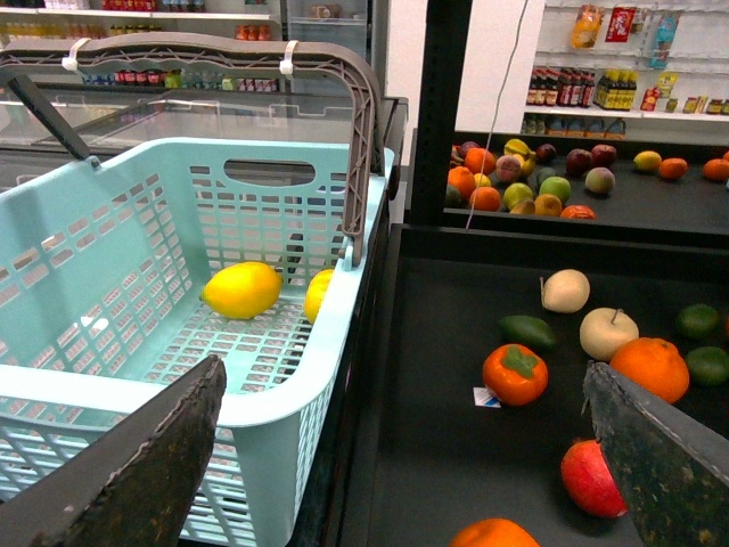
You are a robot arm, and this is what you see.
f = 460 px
Query: What's the range from the camera to the spot at (357, 145)? Reply in plain English.
Result: By my estimate, the spot at (357, 145) is 273 mm from the camera.
Query: What's the range from the camera to the pale teal slatted plastic basket near (338, 340)? Reply in plain English.
Result: By my estimate, the pale teal slatted plastic basket near (338, 340) is 219 mm from the camera.
Query: What's the range from the camera to the spot at (213, 253)? Reply in plain English.
Result: By my estimate, the spot at (213, 253) is 567 mm from the camera.
Query: What's the range from the camera to the spot at (132, 373)? Reply in plain English.
Result: By my estimate, the spot at (132, 373) is 445 mm from the camera.
Query: What's the range from the camera to the spot at (515, 356)? Reply in plain English.
Result: By my estimate, the spot at (515, 356) is 630 mm from the camera.
Query: What's the range from the camera to the spot at (563, 197)? Reply in plain English.
Result: By my estimate, the spot at (563, 197) is 1244 mm from the camera.
